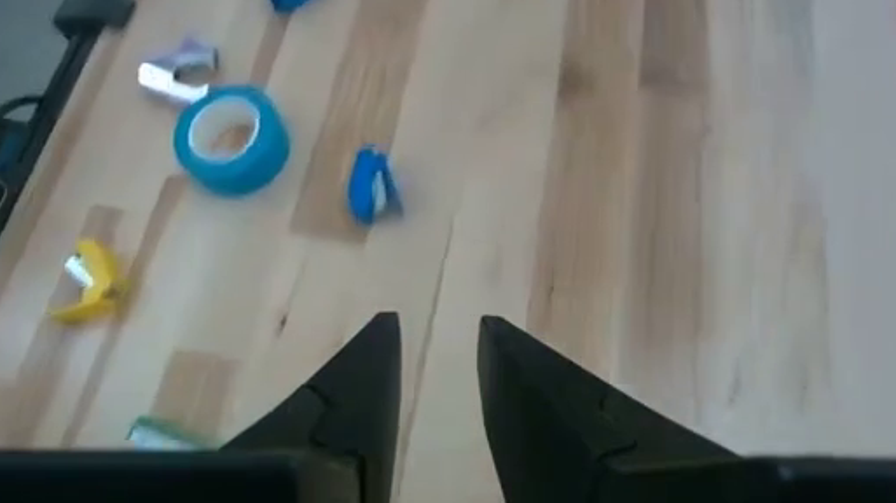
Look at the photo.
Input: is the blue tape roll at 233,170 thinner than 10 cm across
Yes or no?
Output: Yes.
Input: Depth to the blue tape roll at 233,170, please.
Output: 31.3 cm.
